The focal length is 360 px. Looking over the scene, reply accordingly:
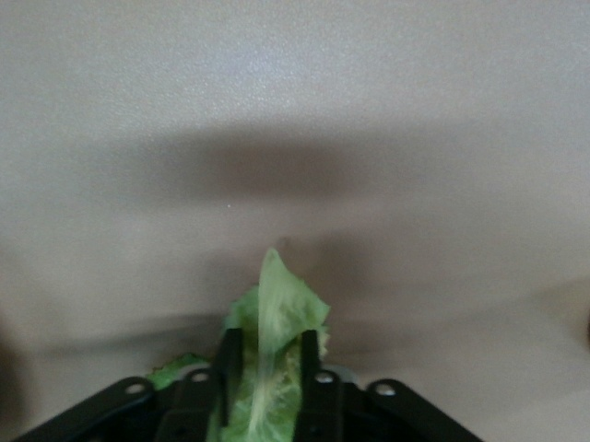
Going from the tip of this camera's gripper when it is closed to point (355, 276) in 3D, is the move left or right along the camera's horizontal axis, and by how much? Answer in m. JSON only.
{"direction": "right", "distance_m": 0.037}

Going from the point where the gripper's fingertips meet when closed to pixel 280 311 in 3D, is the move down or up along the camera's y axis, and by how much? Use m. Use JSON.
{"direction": "up", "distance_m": 0.024}

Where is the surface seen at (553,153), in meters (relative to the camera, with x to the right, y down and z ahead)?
(0.108, -0.029, 0.149)

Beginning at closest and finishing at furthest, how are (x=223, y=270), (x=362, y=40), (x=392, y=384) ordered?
1. (x=392, y=384)
2. (x=362, y=40)
3. (x=223, y=270)

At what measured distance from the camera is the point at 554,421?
18.7 centimetres

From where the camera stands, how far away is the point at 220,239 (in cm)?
15.4

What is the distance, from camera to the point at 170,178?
14.6 centimetres

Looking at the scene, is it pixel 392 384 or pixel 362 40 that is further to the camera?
pixel 362 40

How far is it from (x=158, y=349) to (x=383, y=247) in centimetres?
11.5

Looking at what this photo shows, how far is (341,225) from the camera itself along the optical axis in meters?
0.154

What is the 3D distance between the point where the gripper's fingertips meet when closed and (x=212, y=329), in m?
0.030

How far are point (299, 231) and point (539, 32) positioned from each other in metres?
0.122

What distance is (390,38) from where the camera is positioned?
0.135 meters

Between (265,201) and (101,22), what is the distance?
3.53 inches

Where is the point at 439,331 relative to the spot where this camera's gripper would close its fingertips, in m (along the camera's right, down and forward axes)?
(0.079, -0.008, 0.006)

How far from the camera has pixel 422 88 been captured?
0.461 feet

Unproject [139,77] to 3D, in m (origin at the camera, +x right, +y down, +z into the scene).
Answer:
(-0.060, -0.056, 0.136)

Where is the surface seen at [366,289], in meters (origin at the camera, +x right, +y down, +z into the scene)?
(0.031, 0.031, 0.162)

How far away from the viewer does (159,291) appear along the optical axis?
0.521ft

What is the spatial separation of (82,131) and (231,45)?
68mm

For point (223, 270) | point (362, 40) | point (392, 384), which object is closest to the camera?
point (392, 384)

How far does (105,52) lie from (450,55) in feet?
0.433

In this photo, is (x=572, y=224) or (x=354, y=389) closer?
(x=354, y=389)

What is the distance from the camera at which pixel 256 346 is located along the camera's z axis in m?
0.151

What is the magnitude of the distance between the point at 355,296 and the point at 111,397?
0.102 metres

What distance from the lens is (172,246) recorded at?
0.154 metres

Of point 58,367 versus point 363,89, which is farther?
point 58,367
